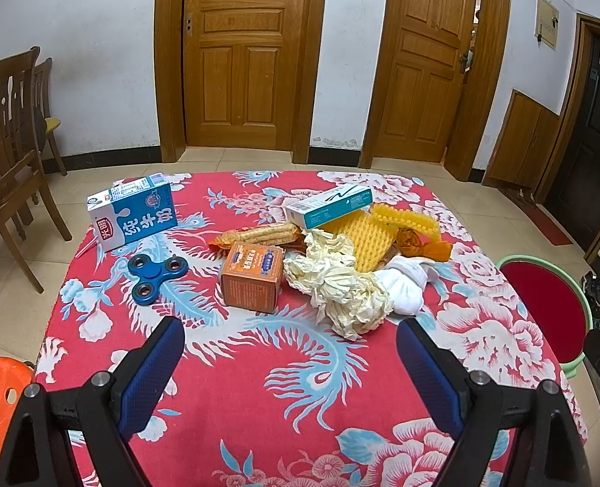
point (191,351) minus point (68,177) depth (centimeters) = -132
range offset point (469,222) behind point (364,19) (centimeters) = 30
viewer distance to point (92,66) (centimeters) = 116
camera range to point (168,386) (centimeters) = 19
